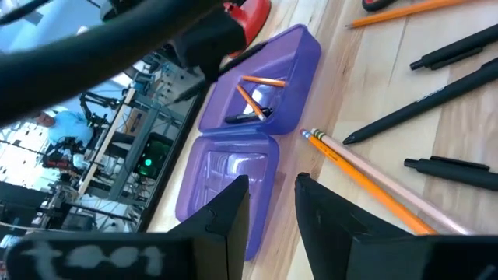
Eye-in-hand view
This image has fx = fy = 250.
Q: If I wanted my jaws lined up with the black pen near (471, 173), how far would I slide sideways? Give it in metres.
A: Roughly 0.116 m to the right for the black pen near (471, 173).
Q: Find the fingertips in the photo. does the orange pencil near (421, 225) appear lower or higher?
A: The orange pencil near (421, 225) is lower in the photo.
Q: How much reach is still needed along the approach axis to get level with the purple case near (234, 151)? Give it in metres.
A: Still 0.232 m.
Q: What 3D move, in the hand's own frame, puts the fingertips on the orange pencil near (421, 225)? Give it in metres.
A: The fingertips will meet the orange pencil near (421, 225) after a gripper-frame move of 0.095 m to the right, 0.045 m down and 0.031 m forward.
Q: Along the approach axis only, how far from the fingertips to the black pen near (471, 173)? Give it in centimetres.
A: Estimated 3.2 cm.
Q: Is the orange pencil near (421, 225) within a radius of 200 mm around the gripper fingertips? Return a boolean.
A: true
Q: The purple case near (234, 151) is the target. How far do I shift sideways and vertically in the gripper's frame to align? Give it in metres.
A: To center the purple case near (234, 151) on the tool axis, the gripper moves 0.033 m to the left and 0.077 m down.
